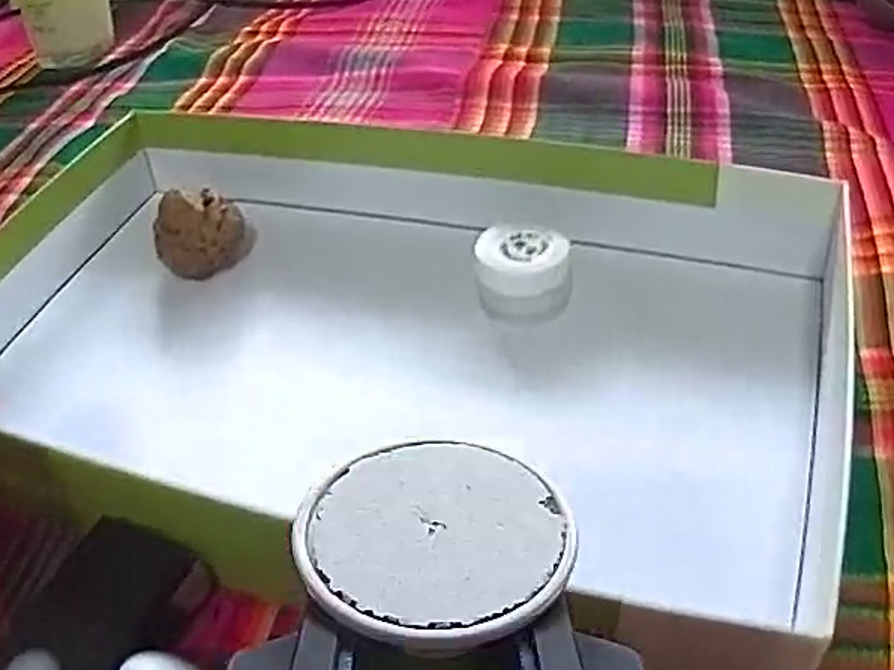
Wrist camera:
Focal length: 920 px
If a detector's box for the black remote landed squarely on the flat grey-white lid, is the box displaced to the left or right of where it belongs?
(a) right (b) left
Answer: a
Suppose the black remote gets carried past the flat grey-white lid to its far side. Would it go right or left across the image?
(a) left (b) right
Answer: b
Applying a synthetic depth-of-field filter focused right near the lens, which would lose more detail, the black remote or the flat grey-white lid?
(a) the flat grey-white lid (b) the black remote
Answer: b
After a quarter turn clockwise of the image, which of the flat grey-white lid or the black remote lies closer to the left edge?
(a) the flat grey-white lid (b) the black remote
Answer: b
